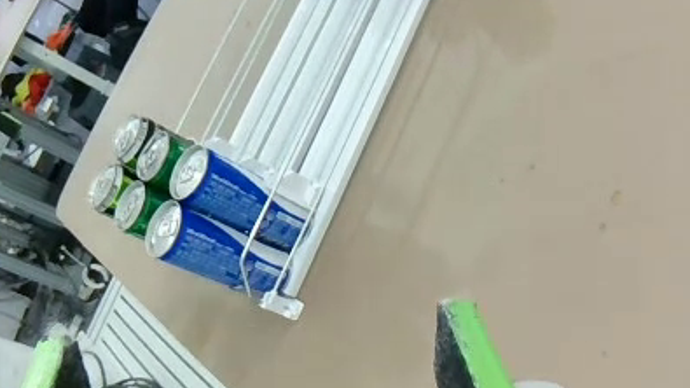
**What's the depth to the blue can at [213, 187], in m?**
about 0.53 m

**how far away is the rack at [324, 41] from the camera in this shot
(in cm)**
about 72 cm

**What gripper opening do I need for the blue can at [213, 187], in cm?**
about 5 cm

